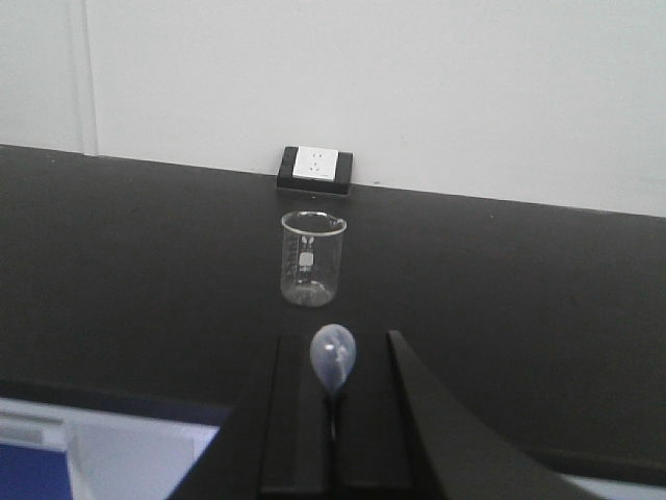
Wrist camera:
### Which is the more faraway one, point (396, 281) or point (223, 179)?
point (223, 179)

### Where along the depth axis is point (53, 181), counting from the camera?
94.1 centimeters

### How far is point (396, 281) away from point (53, 181)?
66.9 centimeters

### I want to know how far point (461, 466) is from the camera.
7.1 centimeters

